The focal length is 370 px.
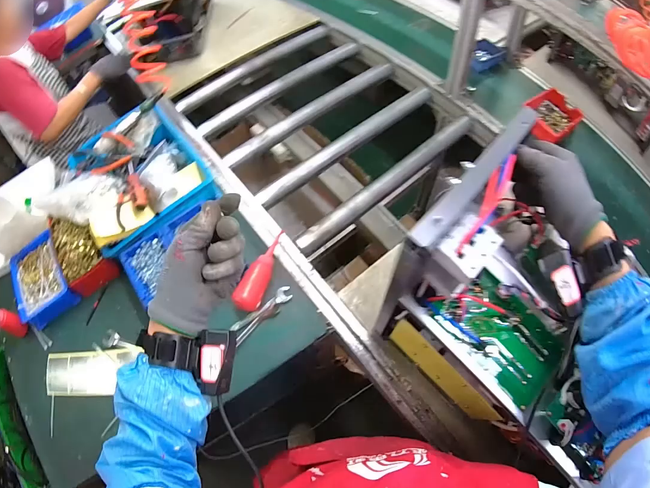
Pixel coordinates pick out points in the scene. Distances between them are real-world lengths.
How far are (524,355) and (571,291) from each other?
10.5cm

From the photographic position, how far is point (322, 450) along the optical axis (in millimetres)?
446

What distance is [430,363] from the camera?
0.558 meters

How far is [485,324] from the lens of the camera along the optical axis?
0.398 m

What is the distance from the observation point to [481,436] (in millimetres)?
547

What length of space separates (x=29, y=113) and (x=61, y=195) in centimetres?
40.9

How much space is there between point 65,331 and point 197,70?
915mm

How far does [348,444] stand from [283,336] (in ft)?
0.812

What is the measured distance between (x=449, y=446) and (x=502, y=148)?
1.678 feet

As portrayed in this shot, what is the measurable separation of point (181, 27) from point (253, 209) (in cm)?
73.3

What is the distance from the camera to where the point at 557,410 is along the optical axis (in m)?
0.329

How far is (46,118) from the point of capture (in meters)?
0.814

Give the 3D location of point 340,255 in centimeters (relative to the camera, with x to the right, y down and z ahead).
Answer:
(5.0, 3.6, 121.0)

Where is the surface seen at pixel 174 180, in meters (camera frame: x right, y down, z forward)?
(-0.308, -0.130, 0.702)

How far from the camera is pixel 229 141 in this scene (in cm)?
128.7

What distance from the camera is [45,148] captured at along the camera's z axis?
93.0cm

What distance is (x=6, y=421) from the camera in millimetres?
832

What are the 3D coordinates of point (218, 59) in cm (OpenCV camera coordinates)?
(-34.5, -62.7, 109.1)
